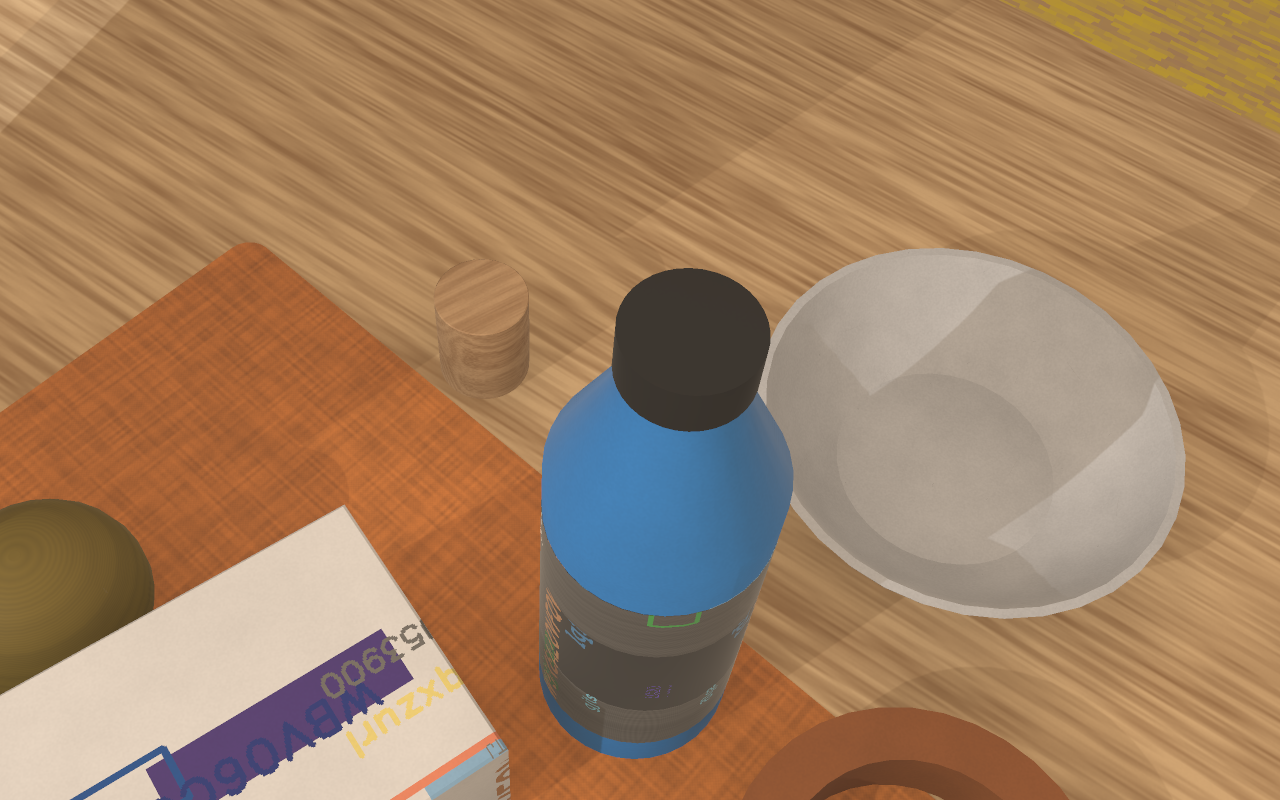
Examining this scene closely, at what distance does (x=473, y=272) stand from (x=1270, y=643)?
282mm

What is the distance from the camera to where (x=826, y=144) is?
1.727ft

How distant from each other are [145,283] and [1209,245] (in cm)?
39.7

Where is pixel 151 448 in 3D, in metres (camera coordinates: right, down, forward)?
(-0.159, 0.016, 0.433)

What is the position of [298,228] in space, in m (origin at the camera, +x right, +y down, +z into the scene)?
(-0.125, -0.063, 0.486)

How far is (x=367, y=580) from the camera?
1.152 ft

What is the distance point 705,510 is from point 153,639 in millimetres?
156

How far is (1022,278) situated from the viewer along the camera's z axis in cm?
45.5

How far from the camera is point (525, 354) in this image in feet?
1.465

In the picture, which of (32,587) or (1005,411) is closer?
(32,587)

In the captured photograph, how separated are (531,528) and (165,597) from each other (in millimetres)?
114

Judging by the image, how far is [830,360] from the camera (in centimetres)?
45.3

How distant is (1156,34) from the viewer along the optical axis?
6.413ft

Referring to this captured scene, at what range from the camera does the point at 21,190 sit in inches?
19.13

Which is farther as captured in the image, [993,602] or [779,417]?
[779,417]

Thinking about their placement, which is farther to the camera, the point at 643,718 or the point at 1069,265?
the point at 1069,265

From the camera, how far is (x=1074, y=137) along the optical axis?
1.765 ft

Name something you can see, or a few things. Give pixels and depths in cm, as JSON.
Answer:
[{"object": "ball", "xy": [64, 583], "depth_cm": 35.0}, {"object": "bottle", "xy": [659, 517], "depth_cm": 27.5}]
